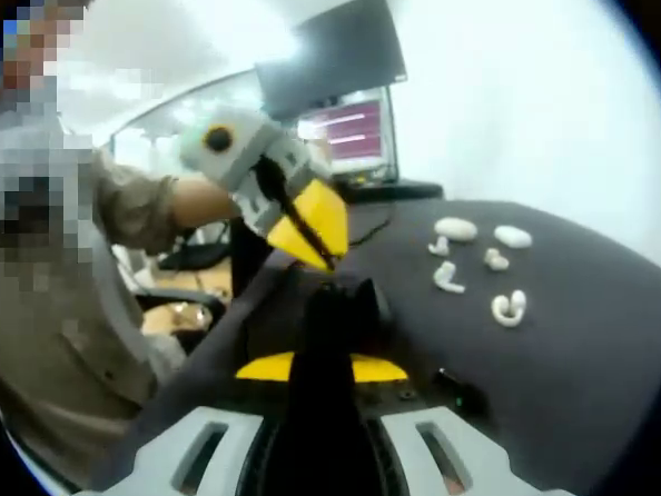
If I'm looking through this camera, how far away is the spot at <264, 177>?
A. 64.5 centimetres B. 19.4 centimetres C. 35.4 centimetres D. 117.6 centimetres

B.

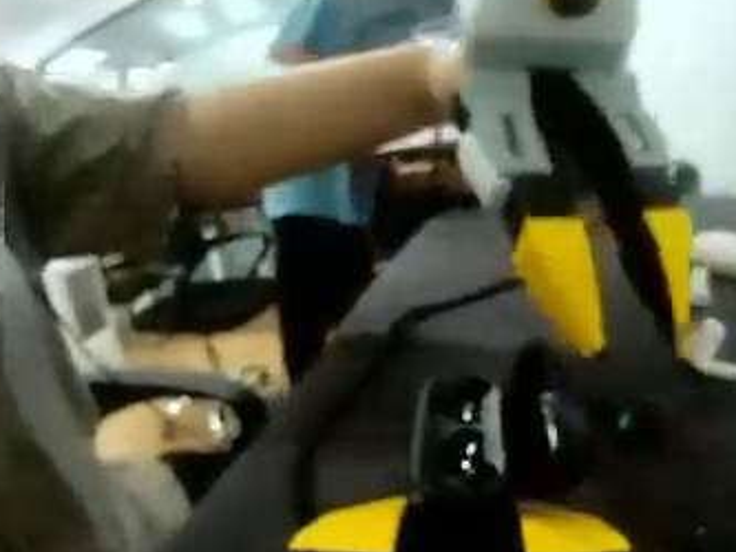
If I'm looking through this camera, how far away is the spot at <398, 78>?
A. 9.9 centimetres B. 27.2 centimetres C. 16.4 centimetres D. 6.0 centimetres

B.

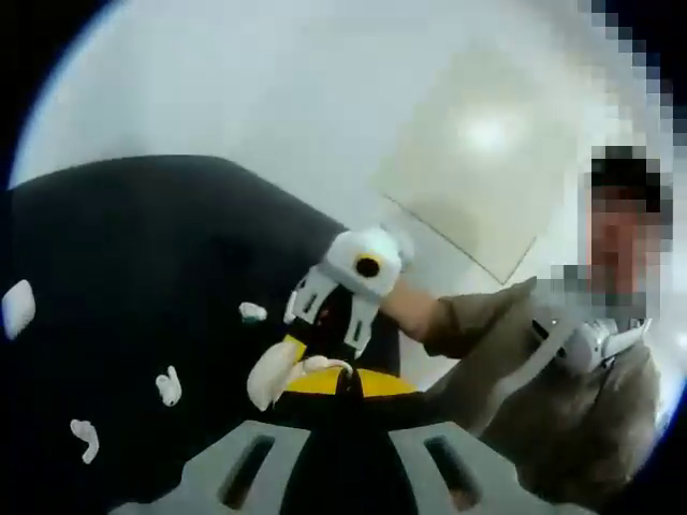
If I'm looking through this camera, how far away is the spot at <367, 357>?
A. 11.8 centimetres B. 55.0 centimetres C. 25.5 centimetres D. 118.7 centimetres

C.

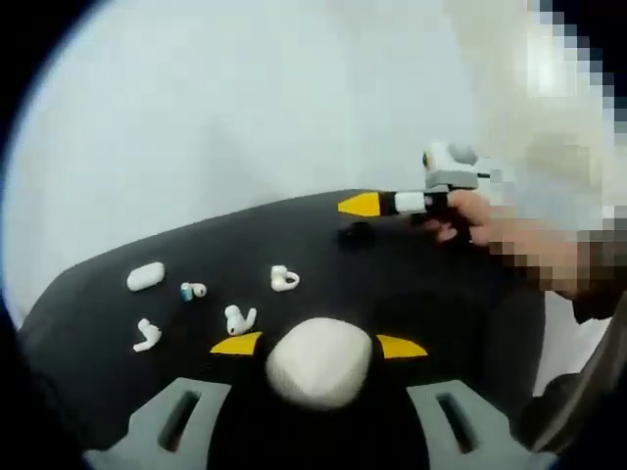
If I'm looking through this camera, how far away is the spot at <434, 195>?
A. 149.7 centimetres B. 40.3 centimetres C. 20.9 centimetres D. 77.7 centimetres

C.

